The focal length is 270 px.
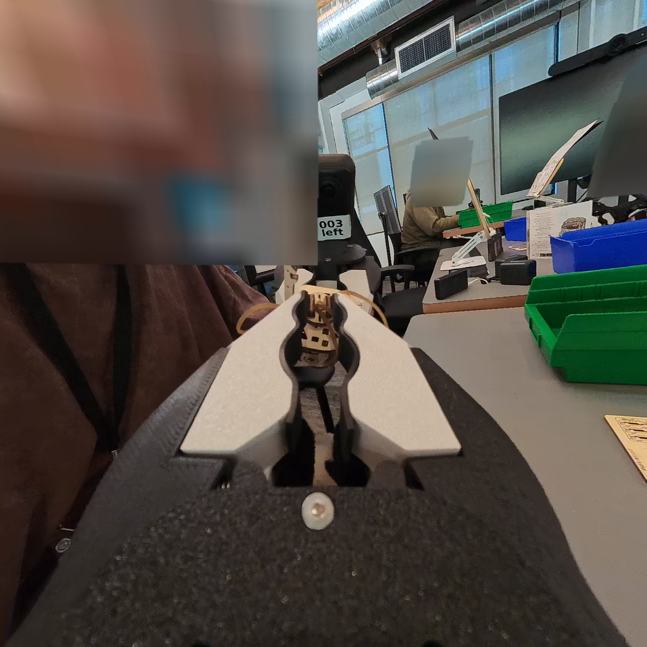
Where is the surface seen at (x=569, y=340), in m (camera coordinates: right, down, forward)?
(0.307, 0.021, 0.341)

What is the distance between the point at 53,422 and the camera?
0.718ft

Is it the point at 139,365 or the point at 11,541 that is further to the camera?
the point at 139,365

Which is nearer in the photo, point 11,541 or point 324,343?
point 324,343

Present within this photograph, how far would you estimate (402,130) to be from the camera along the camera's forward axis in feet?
14.580

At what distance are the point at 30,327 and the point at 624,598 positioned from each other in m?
0.452

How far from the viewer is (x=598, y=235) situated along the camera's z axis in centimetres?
73.8

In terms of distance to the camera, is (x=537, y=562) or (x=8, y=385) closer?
(x=537, y=562)

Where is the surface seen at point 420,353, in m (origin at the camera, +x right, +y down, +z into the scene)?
(0.033, 0.010, 0.092)

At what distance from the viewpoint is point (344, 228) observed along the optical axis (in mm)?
280

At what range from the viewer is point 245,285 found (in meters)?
0.452

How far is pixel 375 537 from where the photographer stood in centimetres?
4.6

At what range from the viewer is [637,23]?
9.598 ft

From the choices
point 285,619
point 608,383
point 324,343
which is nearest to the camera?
point 285,619

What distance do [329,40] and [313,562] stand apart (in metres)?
3.911

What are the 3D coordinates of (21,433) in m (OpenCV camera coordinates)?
(-0.222, 0.080, 0.200)

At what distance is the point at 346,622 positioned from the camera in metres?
0.038

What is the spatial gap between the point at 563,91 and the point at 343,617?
4108 millimetres

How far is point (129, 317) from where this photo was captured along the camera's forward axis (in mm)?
282

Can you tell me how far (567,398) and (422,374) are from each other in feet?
1.261

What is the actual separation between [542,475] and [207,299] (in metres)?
0.428

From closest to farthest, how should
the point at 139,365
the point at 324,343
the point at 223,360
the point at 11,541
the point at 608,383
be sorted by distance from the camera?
the point at 223,360, the point at 324,343, the point at 11,541, the point at 139,365, the point at 608,383

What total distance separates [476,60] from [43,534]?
5.735m
